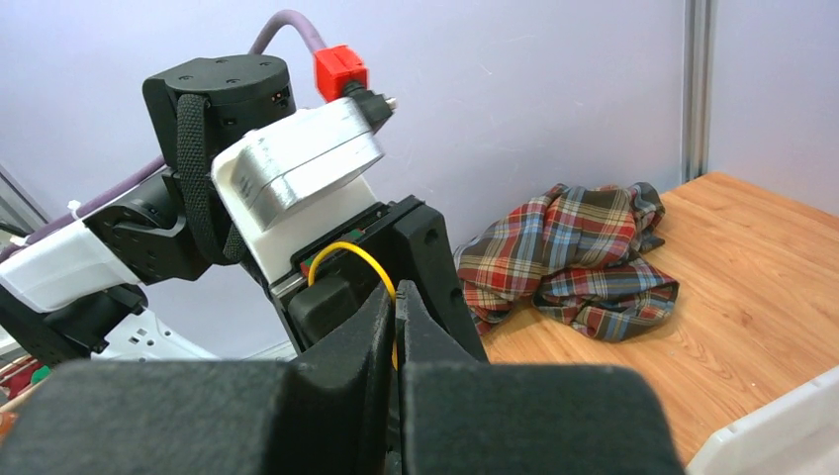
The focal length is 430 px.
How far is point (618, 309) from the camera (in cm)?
58.4
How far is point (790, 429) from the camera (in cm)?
38.6
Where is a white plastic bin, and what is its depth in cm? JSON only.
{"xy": [782, 440], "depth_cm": 39.4}
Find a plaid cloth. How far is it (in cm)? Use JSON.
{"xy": [554, 256], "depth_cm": 59.1}
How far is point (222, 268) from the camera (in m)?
0.68
